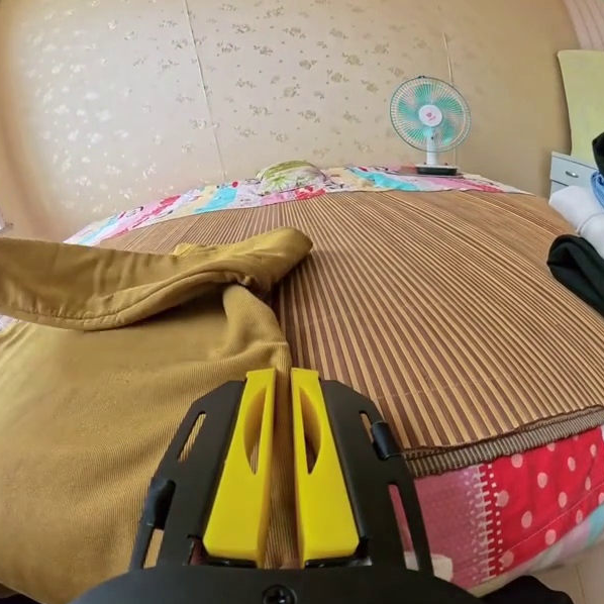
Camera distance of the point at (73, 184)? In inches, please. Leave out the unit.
55.9
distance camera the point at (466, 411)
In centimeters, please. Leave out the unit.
15.8
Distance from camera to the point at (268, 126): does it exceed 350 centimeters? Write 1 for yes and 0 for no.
0
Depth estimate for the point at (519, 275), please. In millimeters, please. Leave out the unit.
340
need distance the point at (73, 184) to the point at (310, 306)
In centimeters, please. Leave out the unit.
201.4
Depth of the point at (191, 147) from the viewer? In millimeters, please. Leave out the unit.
1473
